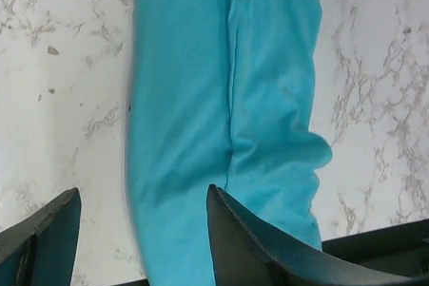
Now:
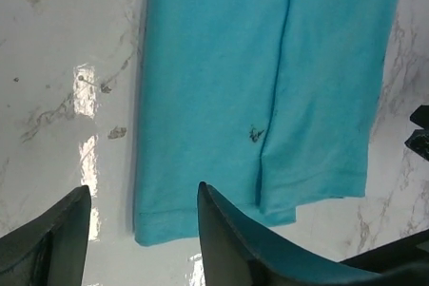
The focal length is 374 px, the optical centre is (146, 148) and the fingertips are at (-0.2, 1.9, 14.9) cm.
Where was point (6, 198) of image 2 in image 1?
[76, 171]
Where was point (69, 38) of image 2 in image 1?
[109, 81]
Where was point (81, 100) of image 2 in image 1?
[116, 114]
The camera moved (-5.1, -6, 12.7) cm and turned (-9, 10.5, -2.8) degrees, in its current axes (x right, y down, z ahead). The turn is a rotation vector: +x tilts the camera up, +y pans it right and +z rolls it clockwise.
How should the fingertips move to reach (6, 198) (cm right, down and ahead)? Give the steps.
In image 1: (76, 171)
Lens distortion: small
With the camera's turn undone = (76, 171) rotated by (9, -10.5, 2.8) degrees = (2, 106)
Shift in y = 106 − 198 = -92 px
Pixels from centre = 106 − 148 = -42 px
Depth = (focal length × move down − pixels from centre × move ahead) ÷ shift = (374 × (-6) − (-42) × 12.7) ÷ (-92) = (-2244 − (-533.4)) ÷ (-92) = -1710.6 ÷ (-92) = 18.6 cm
Right of the camera = (x − centre x) × depth ÷ focal length = (6 − 146) × 18.6 ÷ 374 = -7.0 cm
Down from the camera = (y − centre y) × depth ÷ focal length = (198 − 148) × 18.6 ÷ 374 = 2.5 cm
Offset = (right, down, depth) − fingertips = (-7.0, 2.5, 18.6) − (-0.2, 1.9, 14.9) = (-6.8, 0.6, 3.7) cm
Between the fingers? no
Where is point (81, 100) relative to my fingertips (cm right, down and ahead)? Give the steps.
In image 1: (116, 114)
Lens distortion: small
With the camera's turn undone = (116, 114) rotated by (9, -10.5, 2.8) degrees = (47, 48)
Shift in y = 48 − 100 = -52 px
Pixels from centre = 48 − 148 = -100 px
Depth = (focal length × move down − pixels from centre × move ahead) ÷ shift = (374 × (-6) − (-100) × 12.7) ÷ (-52) = (-2244 − (-1270)) ÷ (-52) = -974 ÷ (-52) = 18.7 cm
Right of the camera = (x − centre x) × depth ÷ focal length = (81 − 146) × 18.7 ÷ 374 = -3.2 cm
Down from the camera = (y − centre y) × depth ÷ focal length = (100 − 148) × 18.7 ÷ 374 = -2.4 cm
Offset = (right, down, depth) − fingertips = (-3.2, -2.4, 18.7) − (-0.2, 1.9, 14.9) = (-3.0, -4.3, 3.8) cm
Between the fingers? no
